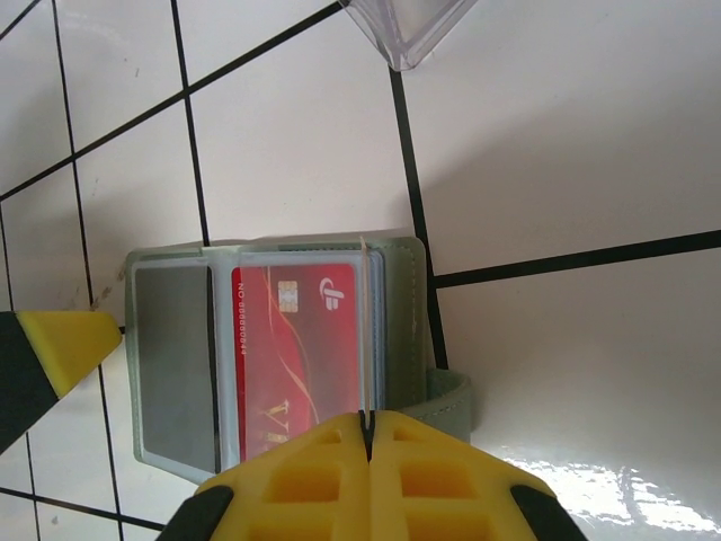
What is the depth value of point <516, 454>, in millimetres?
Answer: 128
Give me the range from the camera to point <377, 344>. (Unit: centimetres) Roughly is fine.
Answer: 14
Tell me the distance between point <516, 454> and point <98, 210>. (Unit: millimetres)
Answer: 232
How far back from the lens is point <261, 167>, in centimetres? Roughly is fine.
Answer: 17
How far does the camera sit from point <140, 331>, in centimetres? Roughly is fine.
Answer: 21
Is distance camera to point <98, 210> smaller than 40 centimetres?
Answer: yes
